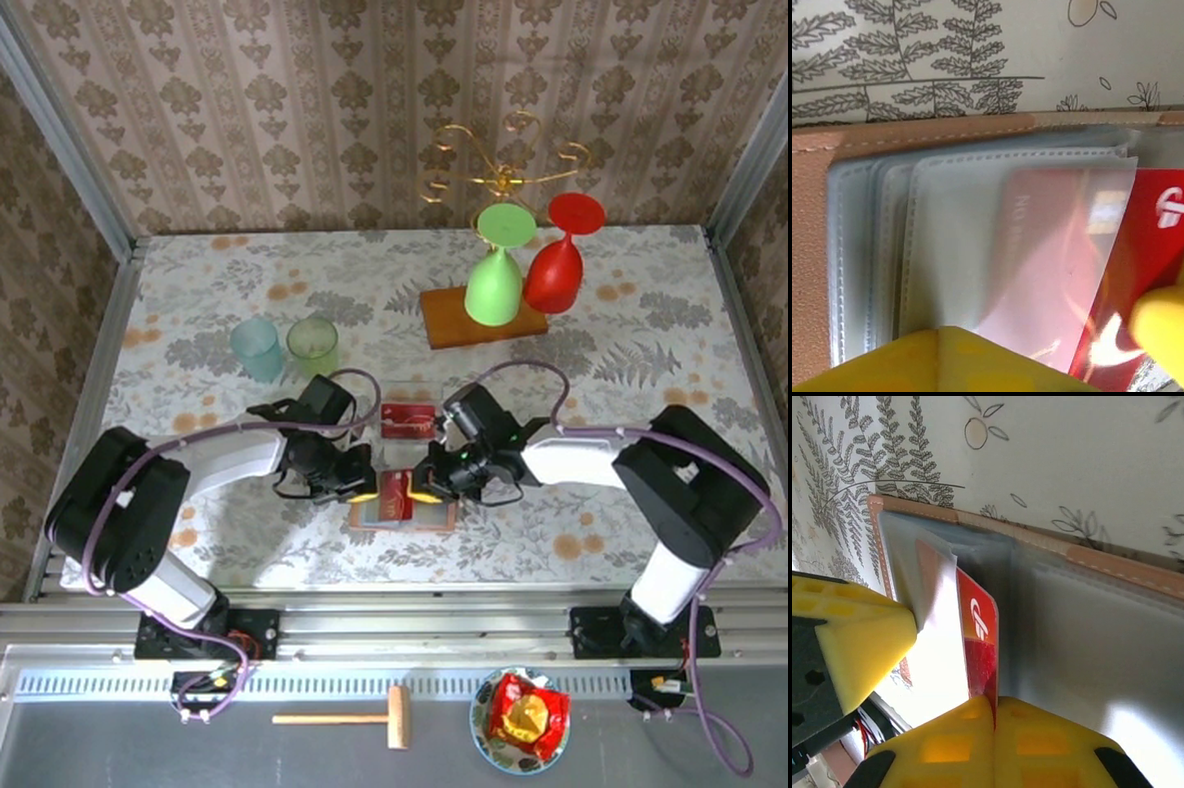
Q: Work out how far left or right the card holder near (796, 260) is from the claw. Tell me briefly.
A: 1.0 inches left, roughly.
